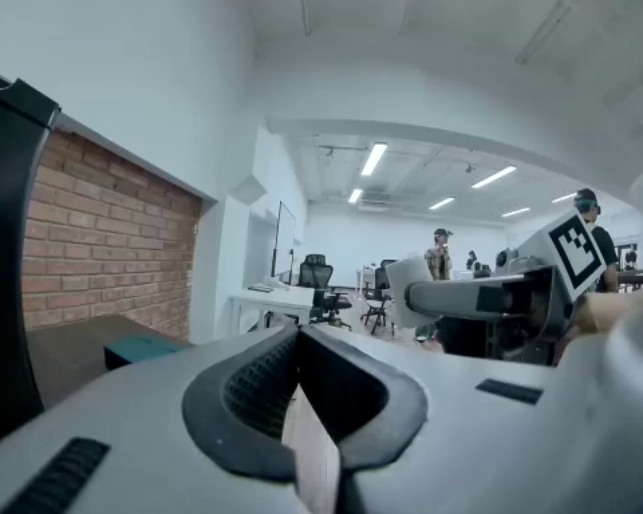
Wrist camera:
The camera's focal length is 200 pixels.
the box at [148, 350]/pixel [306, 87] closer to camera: The box at [148, 350].
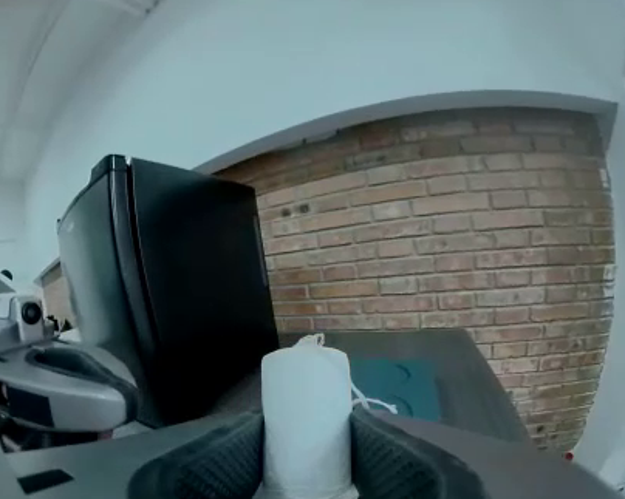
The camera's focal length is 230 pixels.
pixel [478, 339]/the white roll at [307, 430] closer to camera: The white roll at [307, 430].
